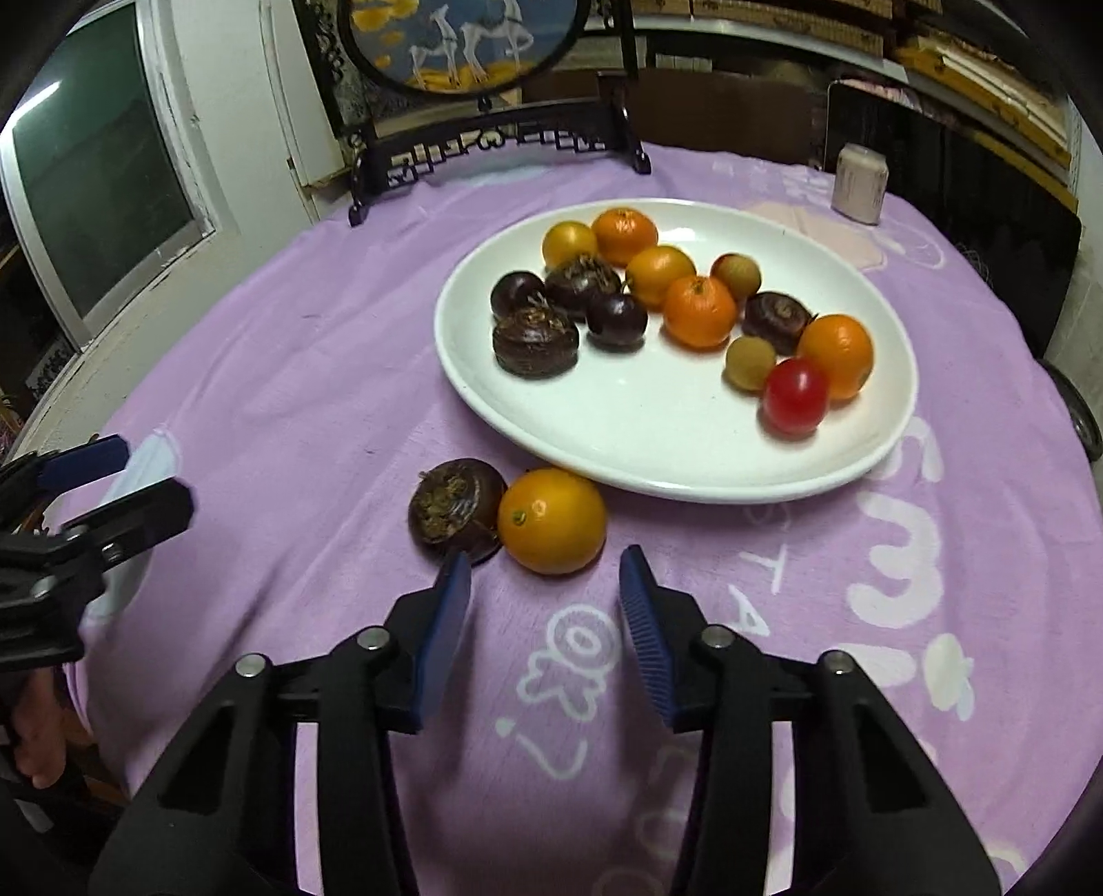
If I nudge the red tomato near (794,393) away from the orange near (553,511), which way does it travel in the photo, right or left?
right
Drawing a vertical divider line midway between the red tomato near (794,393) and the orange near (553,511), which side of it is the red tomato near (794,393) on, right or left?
right
